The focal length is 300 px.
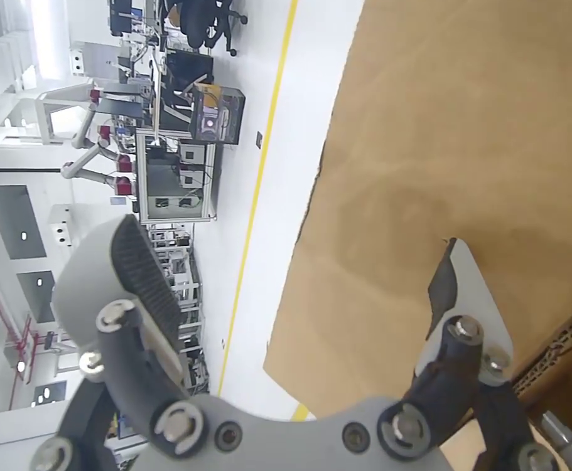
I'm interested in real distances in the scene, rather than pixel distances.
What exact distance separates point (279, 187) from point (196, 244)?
3170mm

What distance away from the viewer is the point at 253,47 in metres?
2.357

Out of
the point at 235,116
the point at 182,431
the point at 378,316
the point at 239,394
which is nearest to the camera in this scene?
the point at 182,431

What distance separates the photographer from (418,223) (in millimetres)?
141

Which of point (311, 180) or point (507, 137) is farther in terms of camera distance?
point (311, 180)

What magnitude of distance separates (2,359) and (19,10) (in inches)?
251.56

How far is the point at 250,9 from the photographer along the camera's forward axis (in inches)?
93.68

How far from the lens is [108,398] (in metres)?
0.080

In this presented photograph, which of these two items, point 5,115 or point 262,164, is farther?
point 5,115

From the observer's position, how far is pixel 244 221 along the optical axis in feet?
9.112

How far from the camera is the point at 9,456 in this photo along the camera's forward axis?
4403 millimetres

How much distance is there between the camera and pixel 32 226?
5963 mm

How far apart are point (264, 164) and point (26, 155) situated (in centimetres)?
567.3

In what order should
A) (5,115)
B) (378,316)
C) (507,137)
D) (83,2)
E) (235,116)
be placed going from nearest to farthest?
(507,137), (378,316), (235,116), (83,2), (5,115)

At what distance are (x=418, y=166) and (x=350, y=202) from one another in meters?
0.041

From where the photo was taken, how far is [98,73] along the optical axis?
536.7cm

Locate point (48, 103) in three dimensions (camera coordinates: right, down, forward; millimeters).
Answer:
(-4643, -2559, 5650)

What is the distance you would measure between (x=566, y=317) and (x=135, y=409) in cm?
14.8

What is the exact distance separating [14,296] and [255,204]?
265.06 inches

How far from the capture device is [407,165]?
0.136 m

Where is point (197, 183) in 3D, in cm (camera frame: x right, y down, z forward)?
(-98.8, -58.3, 336.6)

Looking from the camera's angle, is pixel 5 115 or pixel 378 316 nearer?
pixel 378 316

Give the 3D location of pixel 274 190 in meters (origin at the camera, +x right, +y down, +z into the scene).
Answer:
(-0.085, -0.323, 2.177)
